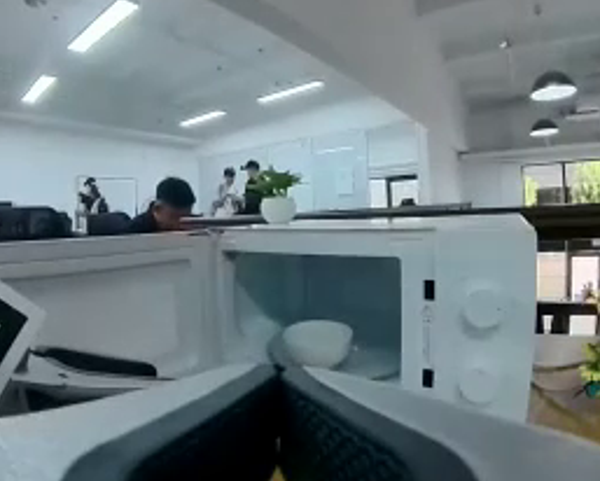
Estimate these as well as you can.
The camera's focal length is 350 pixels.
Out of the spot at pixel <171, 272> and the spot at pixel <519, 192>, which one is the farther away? the spot at pixel <519, 192>
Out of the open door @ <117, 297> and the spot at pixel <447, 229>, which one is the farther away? the open door @ <117, 297>
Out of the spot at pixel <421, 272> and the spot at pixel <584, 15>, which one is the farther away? the spot at pixel <584, 15>
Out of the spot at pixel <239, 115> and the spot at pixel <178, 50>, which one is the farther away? the spot at pixel <239, 115>
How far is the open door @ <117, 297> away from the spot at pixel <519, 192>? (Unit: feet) ~21.4ft
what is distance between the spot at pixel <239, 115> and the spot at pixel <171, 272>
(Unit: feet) ~20.6ft
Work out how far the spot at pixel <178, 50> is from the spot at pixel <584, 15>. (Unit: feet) ~18.6ft
